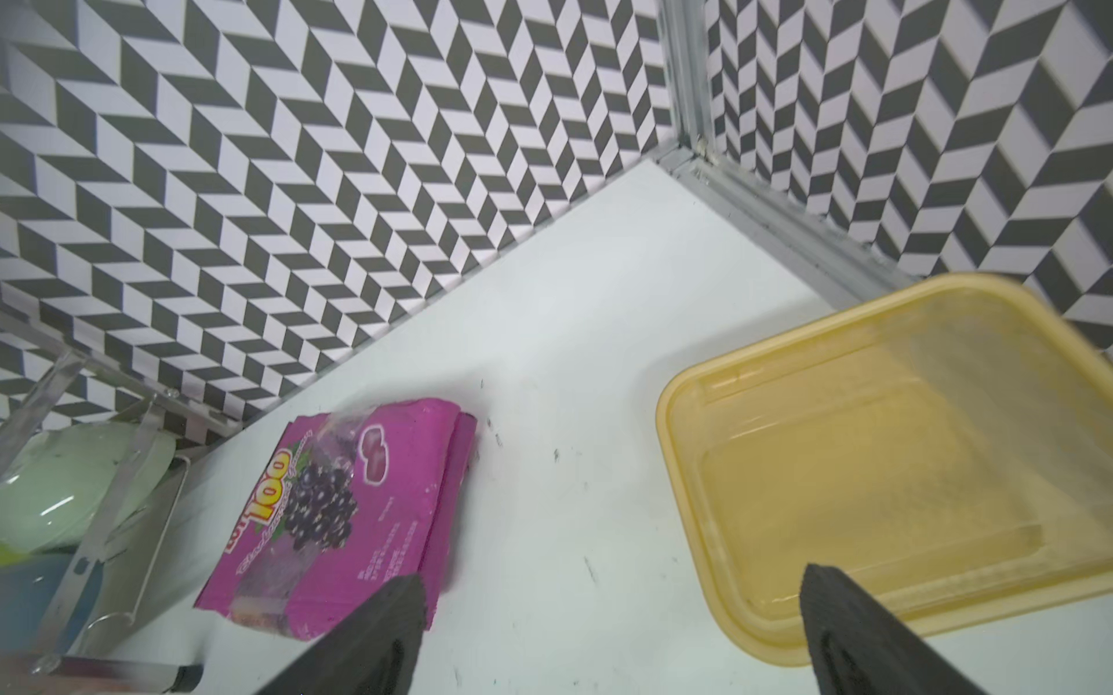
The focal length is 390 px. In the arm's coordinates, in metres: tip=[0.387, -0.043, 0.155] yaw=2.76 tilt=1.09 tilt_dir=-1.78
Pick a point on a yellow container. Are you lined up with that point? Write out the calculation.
Yellow container: pixel (872, 457)
Where the gripper would land if lowered vertically: (674, 619)
Error right in the picture ≈ 0.115 m
Error up in the picture ≈ 0.068 m
Picture right, in the arm's axes = (cos(yaw), sin(yaw)) = (cos(2.76), sin(2.76)) = (-0.928, 0.372)
Picture up, in the arm's axes = (-sin(yaw), cos(yaw)) = (-0.372, -0.928)
Move = error right * picture right + error up * picture up = 0.115 * (-0.928, 0.372) + 0.068 * (-0.372, -0.928) = (-0.132, -0.020) m
Goal = tip + move = (0.387, -0.043) + (-0.132, -0.020) = (0.255, -0.063) m
Distance to move = sqrt((-0.132)^2 + (-0.020)^2) = 0.134 m
Lined up (within 0.02 m)? 0.134 >= 0.02, so no
